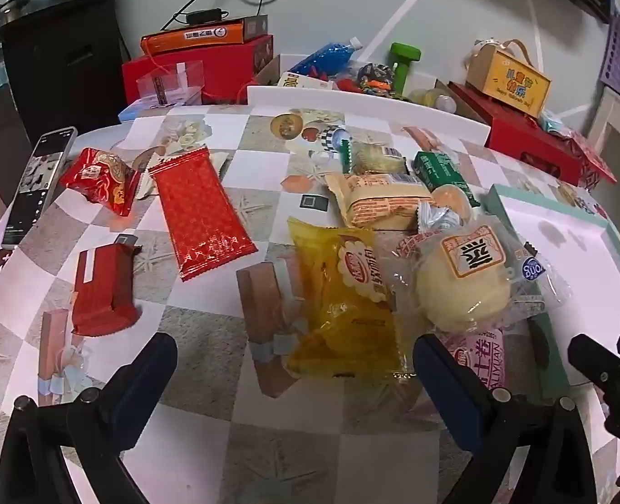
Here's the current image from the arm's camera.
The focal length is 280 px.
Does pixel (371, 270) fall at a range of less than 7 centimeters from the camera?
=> No.
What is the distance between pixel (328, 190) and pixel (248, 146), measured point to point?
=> Around 11 centimeters.
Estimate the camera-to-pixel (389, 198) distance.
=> Around 21 centimeters.
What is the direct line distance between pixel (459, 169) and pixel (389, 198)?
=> Around 18 centimeters.
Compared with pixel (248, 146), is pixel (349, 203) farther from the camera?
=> No.
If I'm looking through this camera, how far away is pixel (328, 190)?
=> Around 27 centimeters.
